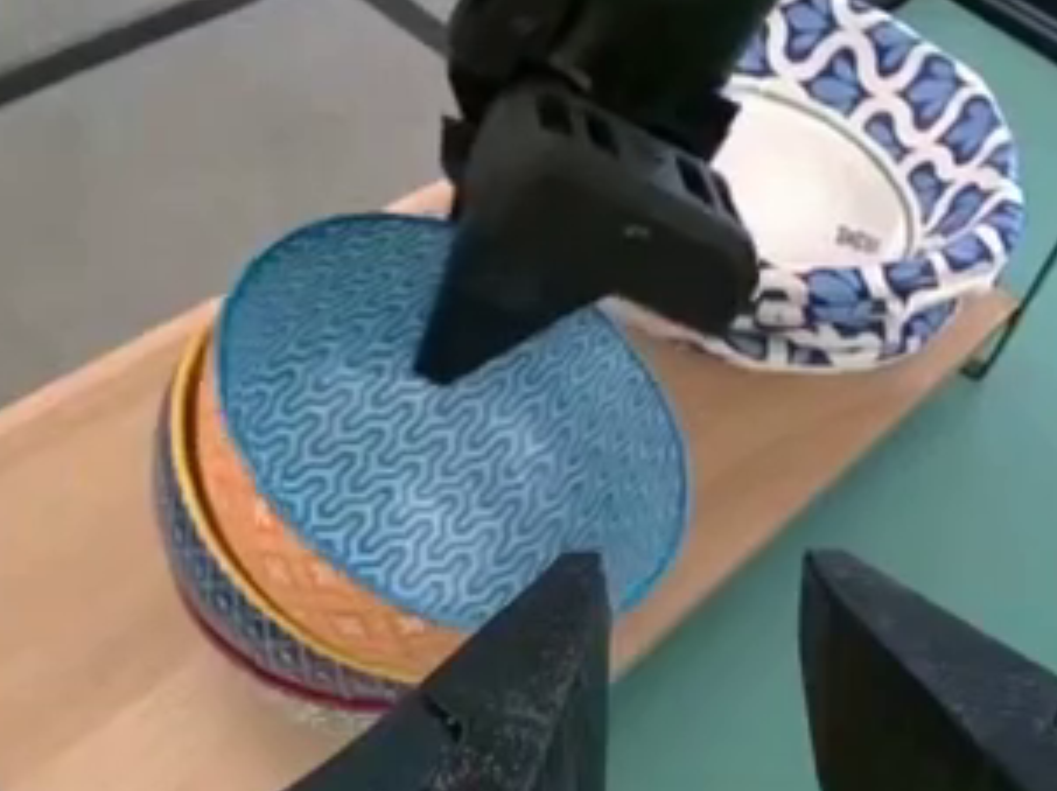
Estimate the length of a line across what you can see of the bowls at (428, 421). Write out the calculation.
Physical span ≈ 12.7 cm
Endpoints: (225, 304), (670, 562)
Span in pixels = √((670 − 225)² + (562 − 304)²) = 514 px
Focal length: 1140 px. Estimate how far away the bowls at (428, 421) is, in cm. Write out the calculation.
Depth = focal length × physical span ÷ span in pixels = 1140 × 12.7 ÷ 514 = 28.2 cm
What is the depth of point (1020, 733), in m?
0.07
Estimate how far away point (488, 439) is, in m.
0.30
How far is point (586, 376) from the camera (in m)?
0.32
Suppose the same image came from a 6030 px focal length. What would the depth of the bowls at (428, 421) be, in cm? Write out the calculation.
Depth = focal length × physical span ÷ span in pixels = 6030 × 12.7 ÷ 514 = 149.0 cm
